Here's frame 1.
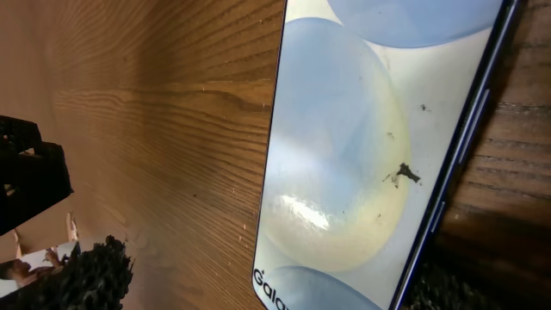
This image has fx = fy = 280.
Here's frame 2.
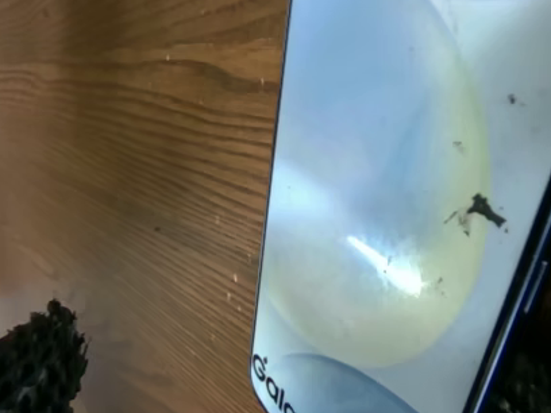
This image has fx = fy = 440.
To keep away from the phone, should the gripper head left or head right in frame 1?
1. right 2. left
2. left

